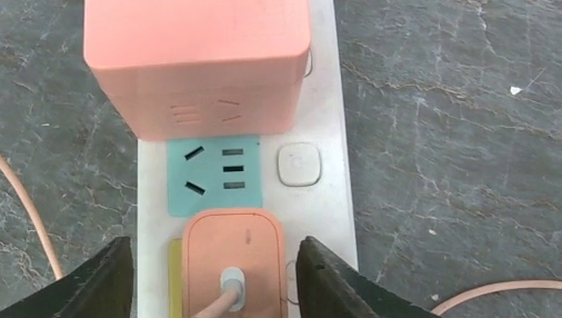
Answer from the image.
The depth at the matte pink cube adapter at pixel (196, 23) is 12.4 cm.
From where the picture was taken, pixel (96, 224) is about 19.6 cm away.
The image puts the glossy white power strip at pixel (330, 146) at a depth of 18.0 cm.
A straight line from pixel (389, 43) to the glossy white power strip at pixel (330, 146) would be 7.3 cm long.
The distance from the marbled grey desk at pixel (529, 146) to the matte pink cube adapter at pixel (196, 23) is 16.0 cm.
The depth at the rounded salmon plug at pixel (237, 307) is 11.6 cm.
